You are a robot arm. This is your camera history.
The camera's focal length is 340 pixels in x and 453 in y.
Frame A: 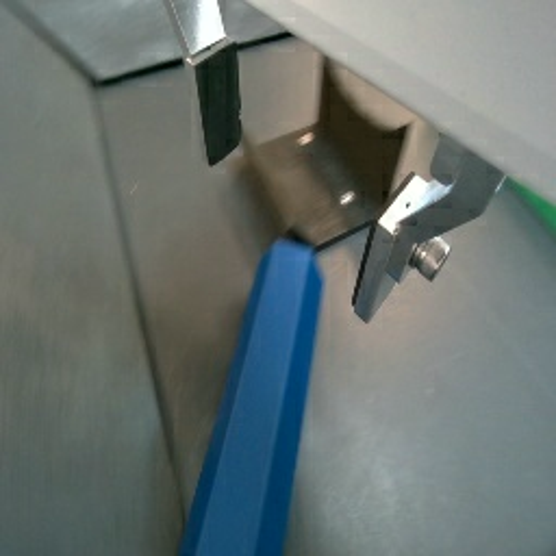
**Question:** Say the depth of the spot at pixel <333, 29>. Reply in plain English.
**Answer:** The spot at pixel <333, 29> is at a depth of 0.075 meters.

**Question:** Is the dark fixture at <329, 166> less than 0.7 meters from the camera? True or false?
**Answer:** True

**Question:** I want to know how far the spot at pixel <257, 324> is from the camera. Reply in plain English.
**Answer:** The camera is separated from the spot at pixel <257, 324> by 0.208 meters.

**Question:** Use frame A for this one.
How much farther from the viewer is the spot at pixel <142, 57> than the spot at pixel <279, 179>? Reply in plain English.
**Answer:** Behind the spot at pixel <279, 179>, at a greater camera distance, sits the spot at pixel <142, 57>, by 0.095 meters.

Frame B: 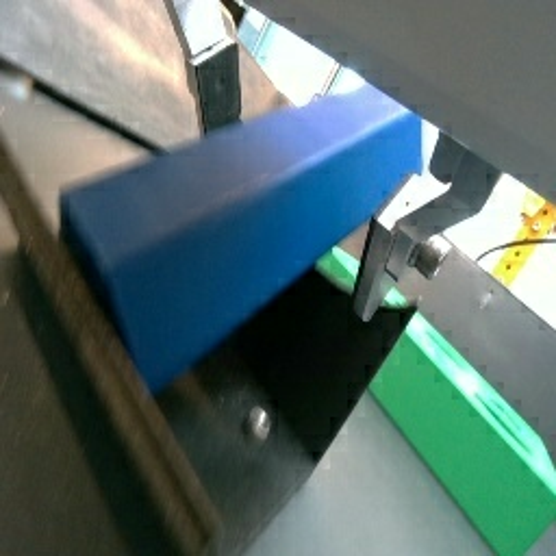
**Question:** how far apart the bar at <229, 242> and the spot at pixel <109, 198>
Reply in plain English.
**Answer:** The distance separating the bar at <229, 242> and the spot at pixel <109, 198> is roughly 0.031 meters.

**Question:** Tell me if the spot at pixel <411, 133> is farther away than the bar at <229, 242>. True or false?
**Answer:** True

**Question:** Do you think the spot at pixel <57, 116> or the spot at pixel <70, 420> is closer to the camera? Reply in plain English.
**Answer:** Between the spot at pixel <57, 116> and the spot at pixel <70, 420>, the lens is nearest to the spot at pixel <70, 420>.

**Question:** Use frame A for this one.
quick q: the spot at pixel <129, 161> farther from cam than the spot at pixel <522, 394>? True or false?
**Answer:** True

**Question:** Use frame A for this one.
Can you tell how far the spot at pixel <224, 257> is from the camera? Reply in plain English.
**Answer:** The camera sees the spot at pixel <224, 257> at a depth of 0.293 meters.

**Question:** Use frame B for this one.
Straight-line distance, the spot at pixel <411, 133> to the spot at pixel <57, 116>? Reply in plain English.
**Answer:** The real-world distance between the spot at pixel <411, 133> and the spot at pixel <57, 116> is approximately 0.250 meters.

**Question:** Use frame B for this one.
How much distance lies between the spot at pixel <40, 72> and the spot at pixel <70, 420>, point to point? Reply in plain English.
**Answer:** Taking depth into account, the spot at pixel <40, 72> and the spot at pixel <70, 420> are 0.250 meters apart.

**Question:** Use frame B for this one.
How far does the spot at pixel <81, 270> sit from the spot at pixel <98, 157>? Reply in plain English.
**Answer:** A straight line from the spot at pixel <98, 157> to the spot at pixel <81, 270> would be 0.200 meters long.

